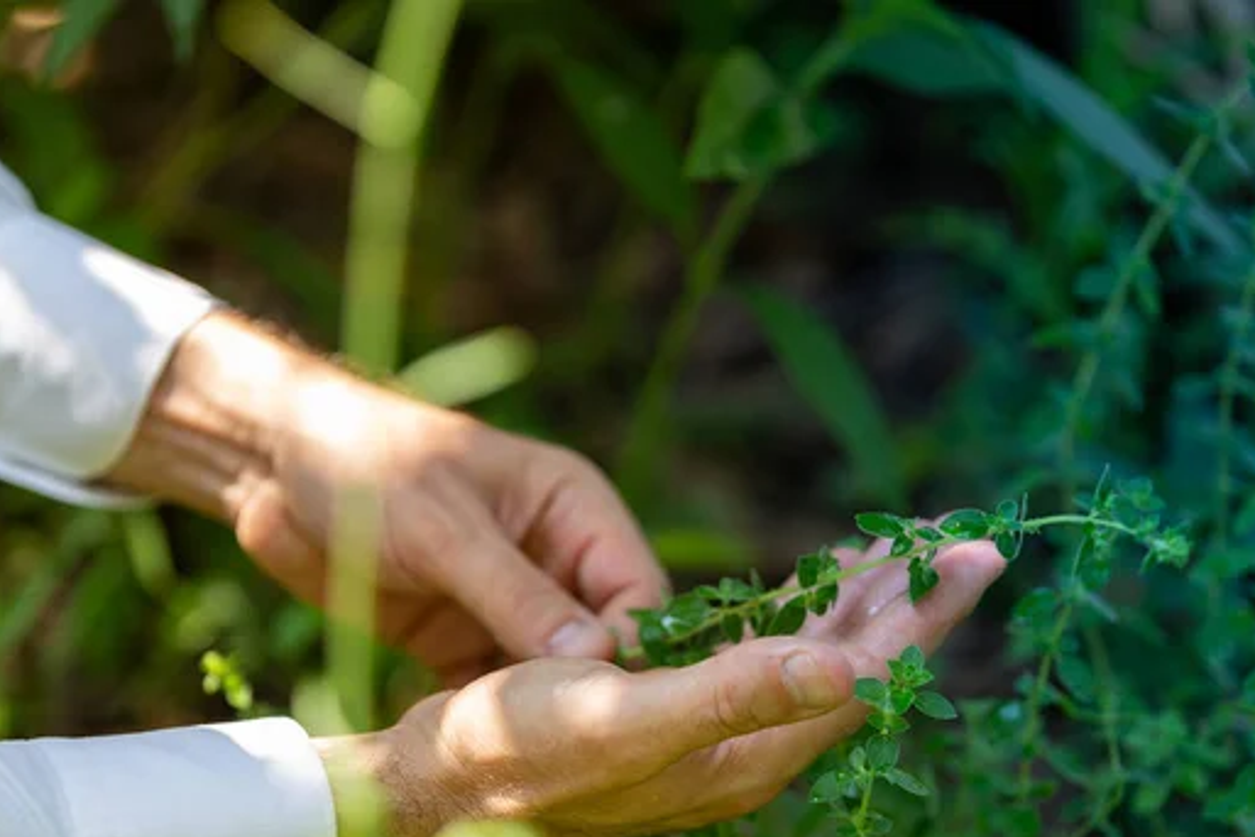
Query: Camera distance of the leafy branch @ (825, 576)? Answer in a sentence.
Result: The leafy branch @ (825, 576) sits about 32.7 inches away.
Query: What depth does the camera see the plant stem @ (864, 569) at? Tell me briefly.
Result: Roughly 31.8 inches from the viewpoint.
